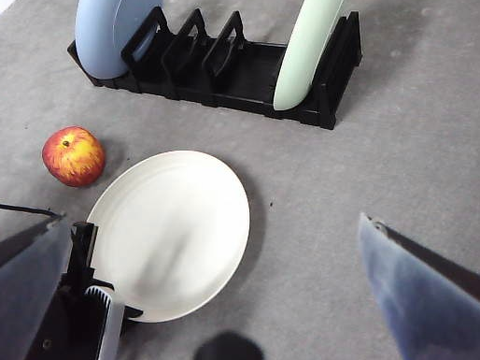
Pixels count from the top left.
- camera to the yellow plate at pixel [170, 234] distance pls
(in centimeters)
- About 48.2 centimeters.
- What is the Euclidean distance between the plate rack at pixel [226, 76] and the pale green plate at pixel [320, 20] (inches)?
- About 9.1 inches.
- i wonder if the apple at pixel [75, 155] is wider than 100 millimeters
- No.
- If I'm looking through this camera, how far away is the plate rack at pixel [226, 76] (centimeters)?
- About 59.5 centimeters.
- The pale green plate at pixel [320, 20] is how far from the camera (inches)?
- About 15.0 inches.
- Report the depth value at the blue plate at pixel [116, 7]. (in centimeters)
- About 52.9 centimeters.
